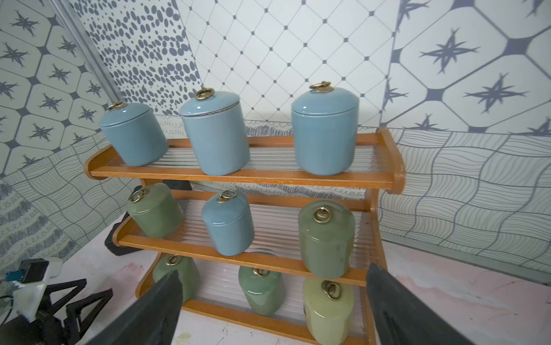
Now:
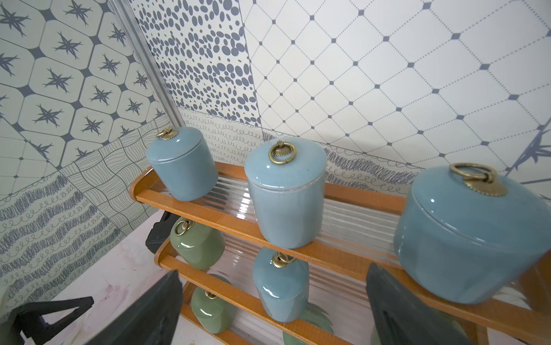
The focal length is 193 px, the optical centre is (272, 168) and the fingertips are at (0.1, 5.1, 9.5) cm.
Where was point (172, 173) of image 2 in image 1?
[123, 139]
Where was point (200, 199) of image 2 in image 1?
[152, 164]
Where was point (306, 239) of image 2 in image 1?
[236, 166]
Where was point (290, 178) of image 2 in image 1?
[210, 105]
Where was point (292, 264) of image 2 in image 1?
[233, 199]
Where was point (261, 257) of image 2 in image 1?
[209, 203]
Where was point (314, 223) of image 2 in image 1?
[239, 151]
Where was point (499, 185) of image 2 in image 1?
[330, 87]
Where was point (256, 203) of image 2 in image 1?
[192, 138]
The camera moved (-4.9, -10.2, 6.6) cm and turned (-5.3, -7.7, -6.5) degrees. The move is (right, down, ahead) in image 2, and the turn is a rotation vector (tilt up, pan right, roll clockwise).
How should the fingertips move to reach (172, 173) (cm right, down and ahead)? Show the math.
In image 1: (123, 139)
Lens distortion: small
Corrected for the turn = (123, 139) rotated by (5.3, 7.7, 6.5) degrees = (163, 109)
Parallax in y = 109 - 173 = -64 px
Pixels from centre = 109 - 168 = -59 px
Depth = (focal length * move down - pixels from centre * move ahead) / parallax = (193 * (-10.2) - (-59) * 6.6) / (-64) = (-1968.6 - (-389.4)) / (-64) = -1579.2 / (-64) = 24.7 cm
Right of the camera = (x - centre x) * depth / focal length = (172 - 272) * 24.7 / 193 = -12.8 cm
Down from the camera = (y - centre y) * depth / focal length = (173 - 168) * 24.7 / 193 = 0.6 cm
Offset = (right, down, depth) - fingertips = (-12.8, 0.6, 24.7) - (0.1, 5.1, 9.5) = (-12.9, -4.5, 15.2) cm
Would the fingertips close on that exact spot? no
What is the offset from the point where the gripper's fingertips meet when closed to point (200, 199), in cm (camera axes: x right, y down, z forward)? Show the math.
In image 1: (152, 164)
Lens distortion: small
Corrected for the turn = (152, 164) rotated by (5.3, 7.7, 6.5) degrees = (187, 136)
Parallax in y = 136 - 199 = -63 px
Pixels from centre = 136 - 168 = -32 px
Depth = (focal length * move down - pixels from centre * move ahead) / parallax = (193 * (-10.2) - (-32) * 6.6) / (-63) = (-1968.6 - (-211.2)) / (-63) = -1757.4 / (-63) = 27.9 cm
Right of the camera ~ -10.4 cm
Down from the camera ~ 4.1 cm
Offset = (right, down, depth) - fingertips = (-10.4, 4.1, 27.9) - (0.1, 5.1, 9.5) = (-10.5, -1.0, 18.4) cm
Would the fingertips close on that exact spot? no
